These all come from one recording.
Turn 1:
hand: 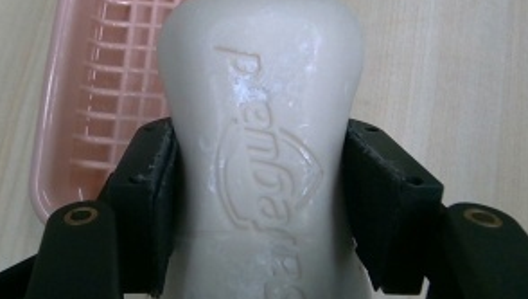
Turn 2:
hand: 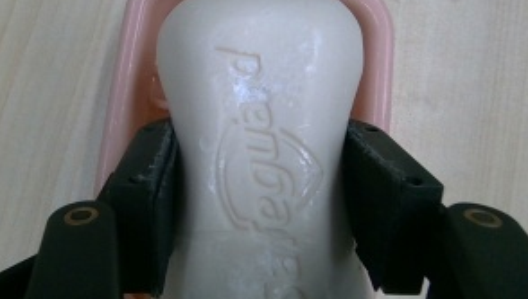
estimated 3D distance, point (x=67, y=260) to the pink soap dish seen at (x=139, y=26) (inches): 3.2
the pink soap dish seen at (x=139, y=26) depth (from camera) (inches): 4.5
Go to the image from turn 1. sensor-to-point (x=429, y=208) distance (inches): 2.8
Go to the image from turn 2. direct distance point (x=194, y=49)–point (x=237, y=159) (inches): 0.9
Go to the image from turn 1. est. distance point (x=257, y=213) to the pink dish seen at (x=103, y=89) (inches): 4.2
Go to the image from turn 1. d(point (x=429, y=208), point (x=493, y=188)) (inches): 5.0
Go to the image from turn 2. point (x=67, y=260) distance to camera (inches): 2.2
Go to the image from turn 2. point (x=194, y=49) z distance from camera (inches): 2.9
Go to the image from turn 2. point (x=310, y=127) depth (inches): 3.0
